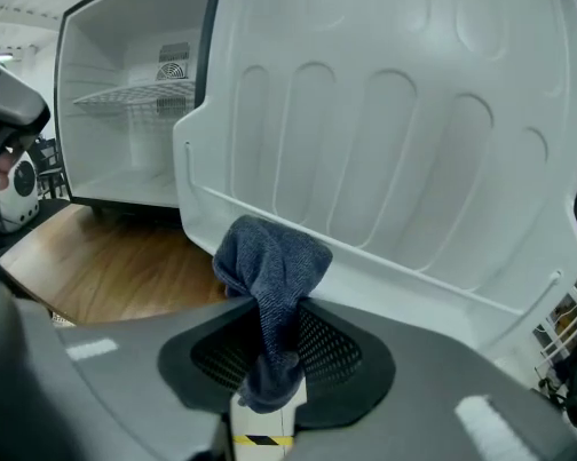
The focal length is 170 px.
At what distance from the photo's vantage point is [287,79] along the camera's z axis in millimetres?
113

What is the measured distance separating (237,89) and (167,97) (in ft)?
1.263

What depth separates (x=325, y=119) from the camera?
11.8 centimetres

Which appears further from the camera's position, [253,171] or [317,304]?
[253,171]

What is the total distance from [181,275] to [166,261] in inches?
1.60

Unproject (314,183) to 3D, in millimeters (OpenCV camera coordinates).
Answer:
(23, -41, 147)

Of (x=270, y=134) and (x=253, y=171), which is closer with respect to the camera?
(x=270, y=134)

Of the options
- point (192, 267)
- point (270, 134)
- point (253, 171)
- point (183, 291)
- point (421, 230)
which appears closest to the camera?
point (421, 230)

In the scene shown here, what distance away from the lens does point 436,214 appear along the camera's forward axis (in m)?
0.110

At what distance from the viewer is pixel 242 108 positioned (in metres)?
0.143

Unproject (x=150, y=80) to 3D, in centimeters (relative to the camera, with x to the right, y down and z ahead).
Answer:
(-36.5, -38.9, 27.8)

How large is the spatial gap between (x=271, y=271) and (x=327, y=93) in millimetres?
135

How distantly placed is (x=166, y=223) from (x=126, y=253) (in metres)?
0.093

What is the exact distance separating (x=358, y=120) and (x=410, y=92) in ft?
0.139

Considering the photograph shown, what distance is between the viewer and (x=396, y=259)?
14.1cm

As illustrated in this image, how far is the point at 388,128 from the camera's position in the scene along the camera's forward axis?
10.1 centimetres

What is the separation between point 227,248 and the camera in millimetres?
112

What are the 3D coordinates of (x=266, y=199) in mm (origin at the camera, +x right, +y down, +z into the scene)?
(-23, -32, 179)

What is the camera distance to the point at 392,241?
137mm

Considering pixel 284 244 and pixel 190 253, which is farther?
pixel 190 253

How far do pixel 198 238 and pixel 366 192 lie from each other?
17.0cm

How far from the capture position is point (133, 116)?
322 mm

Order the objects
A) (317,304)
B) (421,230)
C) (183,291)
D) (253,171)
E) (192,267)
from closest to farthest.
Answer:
(317,304) < (421,230) < (253,171) < (183,291) < (192,267)
